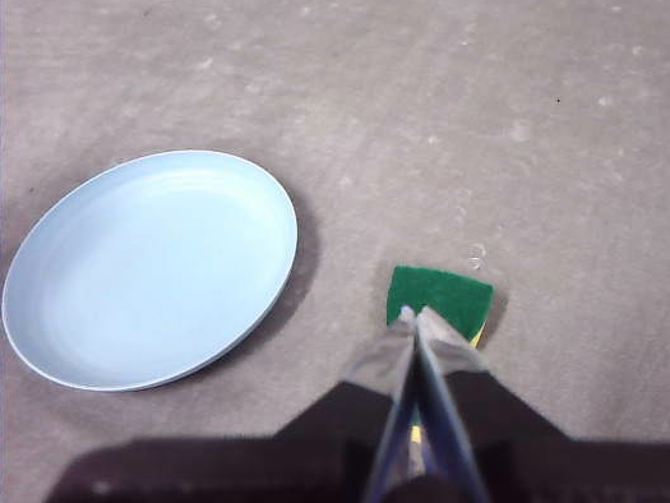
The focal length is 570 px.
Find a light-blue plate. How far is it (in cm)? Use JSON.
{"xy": [156, 266], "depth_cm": 42.4}
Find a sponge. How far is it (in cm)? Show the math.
Location: (460, 298)
Edges: (388, 290), (486, 314)
Size in pixels = √((486 − 388)² + (314 − 290)²) = 101 px
Physical size ≈ 6.5 cm
Distance = focal length × physical size / size in pixels = 570 × 6.5 / 101 = 36.7 cm
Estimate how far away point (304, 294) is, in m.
0.410
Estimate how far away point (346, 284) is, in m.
0.414
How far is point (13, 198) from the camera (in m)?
0.477
